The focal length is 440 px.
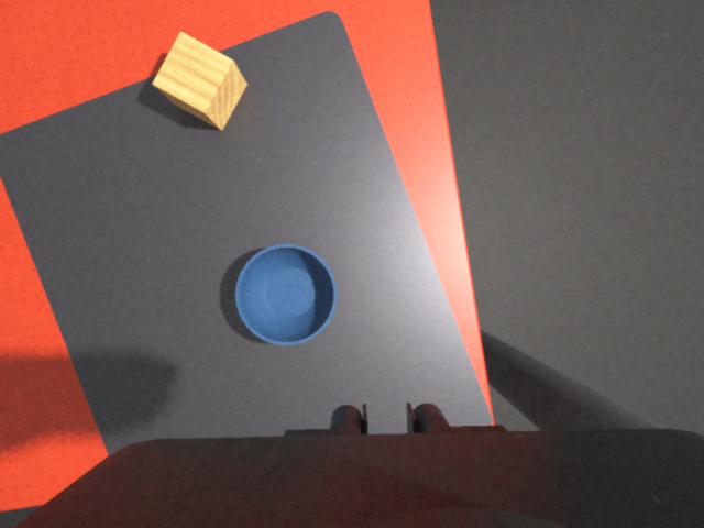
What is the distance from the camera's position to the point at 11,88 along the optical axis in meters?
0.438

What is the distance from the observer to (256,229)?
44.1cm

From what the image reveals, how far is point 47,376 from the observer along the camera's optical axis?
0.441 meters

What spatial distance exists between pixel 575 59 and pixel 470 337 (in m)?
1.287

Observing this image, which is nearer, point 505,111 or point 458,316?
point 458,316

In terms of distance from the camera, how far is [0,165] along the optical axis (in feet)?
1.440

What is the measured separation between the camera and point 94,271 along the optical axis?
17.34 inches

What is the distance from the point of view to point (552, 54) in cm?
135.5

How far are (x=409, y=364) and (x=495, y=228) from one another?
1.017 m

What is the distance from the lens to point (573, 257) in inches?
53.61

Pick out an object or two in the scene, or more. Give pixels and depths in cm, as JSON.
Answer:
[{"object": "bowl", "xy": [286, 294], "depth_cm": 43.8}, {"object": "cube", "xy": [200, 80], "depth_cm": 38.7}]

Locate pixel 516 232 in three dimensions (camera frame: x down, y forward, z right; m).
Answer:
(-0.097, 1.360, 0.510)

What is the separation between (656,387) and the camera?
1.367 meters

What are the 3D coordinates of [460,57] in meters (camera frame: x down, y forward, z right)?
(-0.636, 1.354, 0.334)

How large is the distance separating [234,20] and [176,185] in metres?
0.175

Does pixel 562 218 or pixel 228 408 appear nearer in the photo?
pixel 228 408

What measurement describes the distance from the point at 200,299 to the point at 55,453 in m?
0.214
